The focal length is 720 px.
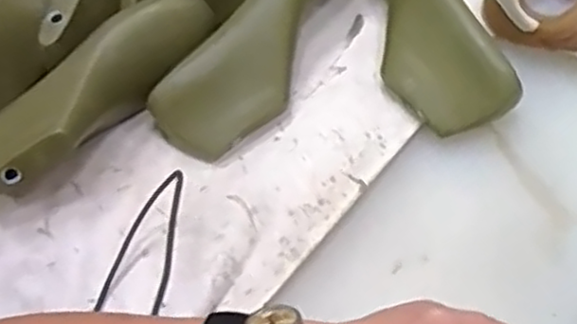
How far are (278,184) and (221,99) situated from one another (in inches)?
3.83

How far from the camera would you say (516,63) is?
2.340ft

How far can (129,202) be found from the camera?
2.193 feet

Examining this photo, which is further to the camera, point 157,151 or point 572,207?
point 157,151

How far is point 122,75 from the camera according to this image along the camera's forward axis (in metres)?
0.67

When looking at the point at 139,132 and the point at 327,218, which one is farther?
the point at 139,132

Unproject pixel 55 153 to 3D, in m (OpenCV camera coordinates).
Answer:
(-0.201, -0.007, 0.628)

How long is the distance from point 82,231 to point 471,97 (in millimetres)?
366

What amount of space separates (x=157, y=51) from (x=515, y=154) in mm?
349

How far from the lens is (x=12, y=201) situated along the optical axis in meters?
0.67

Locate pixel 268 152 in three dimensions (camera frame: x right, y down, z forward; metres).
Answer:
(-0.019, -0.009, 0.688)

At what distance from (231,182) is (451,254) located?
21.1 cm

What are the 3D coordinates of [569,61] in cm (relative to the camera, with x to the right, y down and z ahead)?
(27.6, -9.9, 70.6)

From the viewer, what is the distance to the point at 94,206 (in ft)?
2.18

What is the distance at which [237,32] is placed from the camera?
680mm

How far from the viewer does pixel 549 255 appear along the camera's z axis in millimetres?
614

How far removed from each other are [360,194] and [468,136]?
0.12 metres

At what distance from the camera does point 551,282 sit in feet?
1.96

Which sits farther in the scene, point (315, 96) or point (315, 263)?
point (315, 96)

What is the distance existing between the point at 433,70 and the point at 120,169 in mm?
307

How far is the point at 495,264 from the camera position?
614 mm
